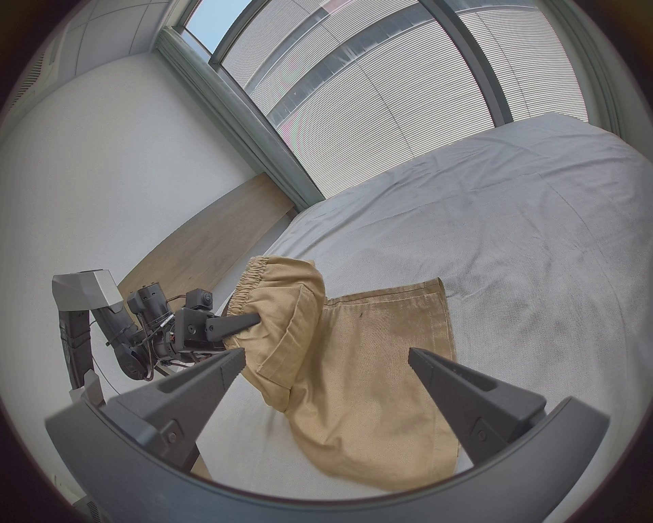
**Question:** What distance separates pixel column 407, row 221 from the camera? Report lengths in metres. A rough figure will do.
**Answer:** Estimated at 0.44 metres.

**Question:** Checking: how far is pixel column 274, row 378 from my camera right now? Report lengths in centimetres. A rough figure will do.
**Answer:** It's 17 centimetres away.

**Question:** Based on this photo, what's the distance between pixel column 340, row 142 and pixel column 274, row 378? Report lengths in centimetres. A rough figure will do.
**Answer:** I get 133 centimetres.

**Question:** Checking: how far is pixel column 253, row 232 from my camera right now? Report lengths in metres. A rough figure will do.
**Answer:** Approximately 1.16 metres.

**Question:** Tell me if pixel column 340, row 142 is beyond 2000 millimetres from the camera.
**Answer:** no

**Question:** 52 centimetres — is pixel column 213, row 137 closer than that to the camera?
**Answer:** no

